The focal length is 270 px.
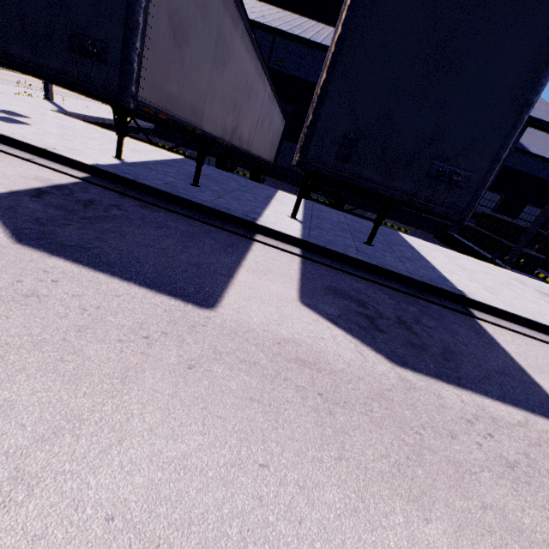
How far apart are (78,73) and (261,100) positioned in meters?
7.75

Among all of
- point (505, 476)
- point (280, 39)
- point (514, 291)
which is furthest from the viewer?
point (280, 39)

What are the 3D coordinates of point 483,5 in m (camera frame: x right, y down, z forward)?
(2.38, -3.07, 3.13)

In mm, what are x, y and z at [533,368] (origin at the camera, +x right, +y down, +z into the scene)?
(4387, 1593, 4656)

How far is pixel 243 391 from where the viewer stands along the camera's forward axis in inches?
98.0

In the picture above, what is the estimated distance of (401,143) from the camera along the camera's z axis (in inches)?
144

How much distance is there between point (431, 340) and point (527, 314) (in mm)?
3744

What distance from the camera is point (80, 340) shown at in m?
2.44

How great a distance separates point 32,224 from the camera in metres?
3.84

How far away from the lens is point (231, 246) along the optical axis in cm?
528

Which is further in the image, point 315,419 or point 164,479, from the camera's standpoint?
point 315,419

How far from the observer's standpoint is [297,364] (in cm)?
300

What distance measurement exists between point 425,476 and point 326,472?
0.93 m

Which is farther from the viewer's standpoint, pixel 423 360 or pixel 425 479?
pixel 423 360

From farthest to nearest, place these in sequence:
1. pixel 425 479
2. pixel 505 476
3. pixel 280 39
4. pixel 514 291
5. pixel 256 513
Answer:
pixel 280 39, pixel 514 291, pixel 505 476, pixel 425 479, pixel 256 513

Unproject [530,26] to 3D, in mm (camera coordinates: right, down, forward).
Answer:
(2926, -2838, 3137)

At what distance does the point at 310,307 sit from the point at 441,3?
4007mm

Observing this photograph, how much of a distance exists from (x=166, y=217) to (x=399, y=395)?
16.6ft

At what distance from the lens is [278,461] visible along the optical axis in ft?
6.72

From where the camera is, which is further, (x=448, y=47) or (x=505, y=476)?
(x=448, y=47)

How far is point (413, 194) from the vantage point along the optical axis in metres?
3.85

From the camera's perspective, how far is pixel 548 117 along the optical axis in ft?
37.3

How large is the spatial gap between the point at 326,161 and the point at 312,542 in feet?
12.9
